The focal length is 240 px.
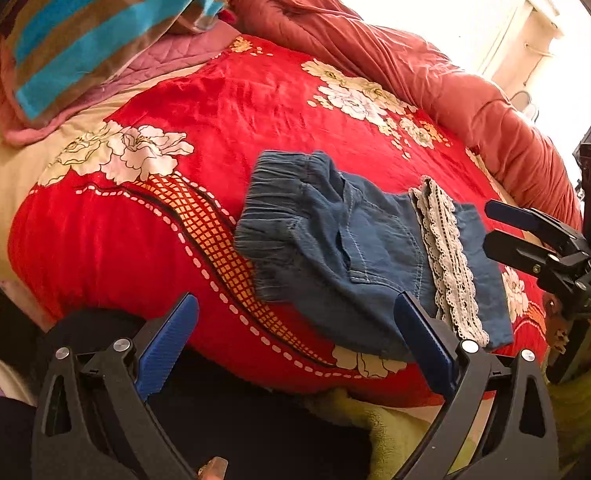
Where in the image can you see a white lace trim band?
(450, 263)

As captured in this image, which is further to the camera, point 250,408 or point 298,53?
point 298,53

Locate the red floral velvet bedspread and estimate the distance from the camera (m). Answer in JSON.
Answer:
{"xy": [224, 108], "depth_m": 0.272}

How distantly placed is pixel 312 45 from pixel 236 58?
29.0cm

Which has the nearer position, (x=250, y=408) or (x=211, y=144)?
(x=250, y=408)

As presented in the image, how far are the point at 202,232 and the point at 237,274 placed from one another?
0.126 feet

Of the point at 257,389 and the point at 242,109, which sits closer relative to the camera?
the point at 257,389

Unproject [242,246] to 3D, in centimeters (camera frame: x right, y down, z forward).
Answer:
(-3.1, 0.4, 14.1)

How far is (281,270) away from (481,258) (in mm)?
281

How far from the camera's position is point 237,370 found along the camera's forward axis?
0.491 feet

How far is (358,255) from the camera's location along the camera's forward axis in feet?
0.519

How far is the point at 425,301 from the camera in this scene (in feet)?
0.648

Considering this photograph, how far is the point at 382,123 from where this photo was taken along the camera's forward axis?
0.428m

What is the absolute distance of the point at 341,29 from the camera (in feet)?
1.688

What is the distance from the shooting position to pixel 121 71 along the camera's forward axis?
218mm

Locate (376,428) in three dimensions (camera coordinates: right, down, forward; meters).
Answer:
(0.056, 0.131, 0.123)

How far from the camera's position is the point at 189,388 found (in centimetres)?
12.9

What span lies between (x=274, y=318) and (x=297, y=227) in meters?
0.066

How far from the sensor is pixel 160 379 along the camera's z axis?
0.066m
